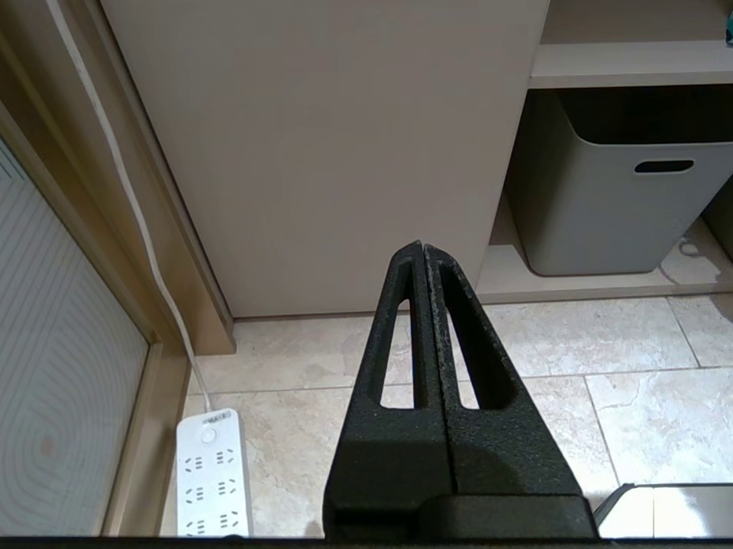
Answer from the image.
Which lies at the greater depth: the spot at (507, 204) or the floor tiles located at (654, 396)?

The spot at (507, 204).

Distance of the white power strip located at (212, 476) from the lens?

Roughly 67.9 cm.

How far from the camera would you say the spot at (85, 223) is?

Roughly 51.6 cm.

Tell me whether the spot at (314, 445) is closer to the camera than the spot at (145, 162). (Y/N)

N.

